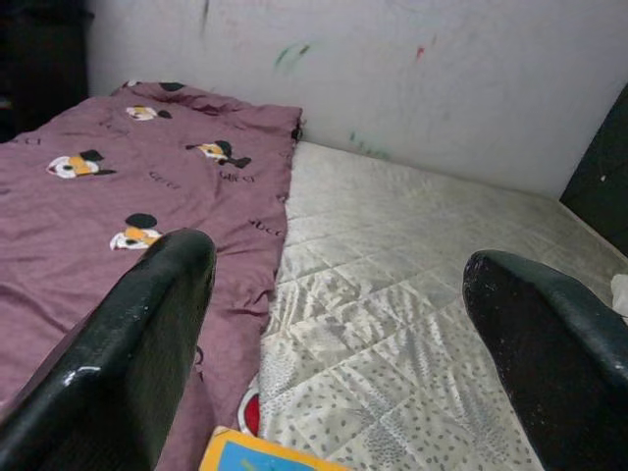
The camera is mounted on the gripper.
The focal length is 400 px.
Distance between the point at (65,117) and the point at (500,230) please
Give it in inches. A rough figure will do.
The 3D distance between the point at (65,117) and the point at (500,230) comes to 51 in.
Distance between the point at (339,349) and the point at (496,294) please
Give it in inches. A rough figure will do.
The 3D distance between the point at (339,349) and the point at (496,294) comes to 22 in.
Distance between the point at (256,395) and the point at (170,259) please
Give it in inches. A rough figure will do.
The 3D distance between the point at (256,395) and the point at (170,259) comes to 18 in.
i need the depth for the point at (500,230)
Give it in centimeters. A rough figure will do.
The point at (500,230) is at a depth of 118 cm.
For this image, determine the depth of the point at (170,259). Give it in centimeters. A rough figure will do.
In this image, the depth of the point at (170,259) is roughly 8 cm.
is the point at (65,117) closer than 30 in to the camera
nope
